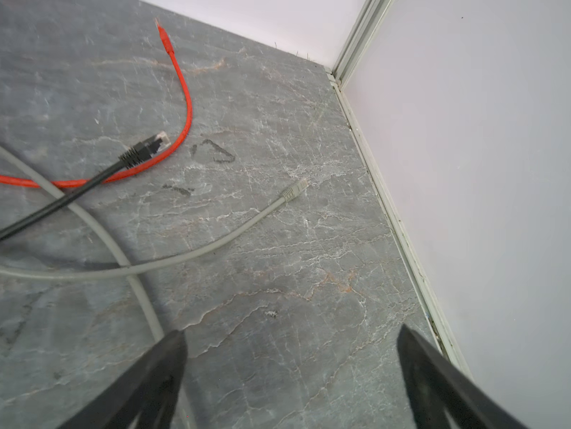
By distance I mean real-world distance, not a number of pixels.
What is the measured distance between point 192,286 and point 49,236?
0.109 m

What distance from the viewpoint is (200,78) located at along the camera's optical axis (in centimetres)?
33.9

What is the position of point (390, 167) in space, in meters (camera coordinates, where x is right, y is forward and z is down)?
(0.191, 0.427, -0.081)

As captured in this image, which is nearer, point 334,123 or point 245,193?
point 245,193

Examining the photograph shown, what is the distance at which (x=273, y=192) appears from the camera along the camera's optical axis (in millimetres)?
285

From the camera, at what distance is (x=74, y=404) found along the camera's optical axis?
5.85 inches

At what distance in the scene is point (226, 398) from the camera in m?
0.175

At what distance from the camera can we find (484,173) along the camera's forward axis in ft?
0.972

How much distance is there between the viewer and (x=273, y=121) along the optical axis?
0.352 m

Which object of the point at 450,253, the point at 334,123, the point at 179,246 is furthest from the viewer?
the point at 334,123

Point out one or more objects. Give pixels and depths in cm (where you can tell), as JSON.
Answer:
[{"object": "grey plug", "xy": [294, 189], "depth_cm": 28.5}, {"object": "red cable", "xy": [190, 112]}, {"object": "stone-patterned table", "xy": [279, 260], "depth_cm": 24.4}, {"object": "black plug", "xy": [151, 144], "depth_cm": 21.2}]

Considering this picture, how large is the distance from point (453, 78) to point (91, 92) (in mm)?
460

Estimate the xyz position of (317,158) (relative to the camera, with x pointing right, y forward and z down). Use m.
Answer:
(0.046, 0.345, -0.077)

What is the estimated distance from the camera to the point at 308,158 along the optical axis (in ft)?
1.111

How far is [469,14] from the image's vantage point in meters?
0.314

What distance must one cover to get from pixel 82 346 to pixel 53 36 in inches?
12.93

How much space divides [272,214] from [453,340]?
0.954 feet
